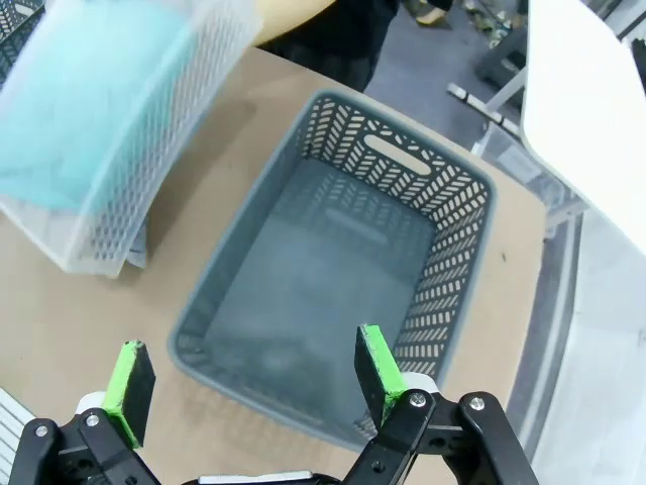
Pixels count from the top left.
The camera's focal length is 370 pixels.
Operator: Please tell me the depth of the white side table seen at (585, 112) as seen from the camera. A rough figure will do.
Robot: 69 cm.
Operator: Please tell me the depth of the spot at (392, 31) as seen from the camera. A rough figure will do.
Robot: 184 cm.
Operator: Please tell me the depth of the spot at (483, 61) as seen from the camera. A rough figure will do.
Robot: 184 cm.
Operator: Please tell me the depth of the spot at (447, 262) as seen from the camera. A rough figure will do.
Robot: 39 cm.
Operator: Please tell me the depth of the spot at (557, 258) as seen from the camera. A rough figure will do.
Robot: 163 cm.
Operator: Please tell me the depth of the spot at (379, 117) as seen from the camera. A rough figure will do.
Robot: 36 cm.
